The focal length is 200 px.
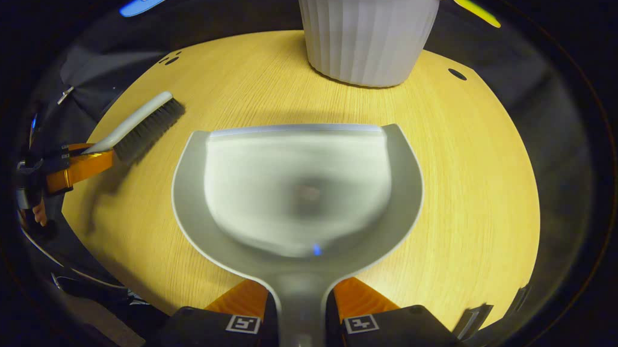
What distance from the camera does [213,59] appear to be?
0.36 metres

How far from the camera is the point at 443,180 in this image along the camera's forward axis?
19.2 cm

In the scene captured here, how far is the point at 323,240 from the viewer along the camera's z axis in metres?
0.16

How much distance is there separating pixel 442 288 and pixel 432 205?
0.365 feet

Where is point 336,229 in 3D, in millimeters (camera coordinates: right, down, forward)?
(25, 56, 162)

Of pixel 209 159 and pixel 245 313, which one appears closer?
pixel 245 313

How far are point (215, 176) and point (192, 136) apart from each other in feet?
0.18

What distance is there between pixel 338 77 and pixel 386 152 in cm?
15.9

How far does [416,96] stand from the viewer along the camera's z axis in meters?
0.26

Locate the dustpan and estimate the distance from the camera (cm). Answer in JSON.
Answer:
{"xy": [300, 186], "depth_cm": 17.9}

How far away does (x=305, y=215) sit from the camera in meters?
0.17

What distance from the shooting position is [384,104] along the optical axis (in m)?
0.25

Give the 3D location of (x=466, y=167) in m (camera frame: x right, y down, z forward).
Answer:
(0.213, -0.014, 0.197)

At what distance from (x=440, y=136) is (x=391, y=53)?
0.14 m

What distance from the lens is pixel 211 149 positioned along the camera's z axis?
0.618 ft

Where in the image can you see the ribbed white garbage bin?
(363,30)

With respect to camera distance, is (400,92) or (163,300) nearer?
(163,300)

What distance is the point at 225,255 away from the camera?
0.12m

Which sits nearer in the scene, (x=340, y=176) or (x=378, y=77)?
(x=340, y=176)
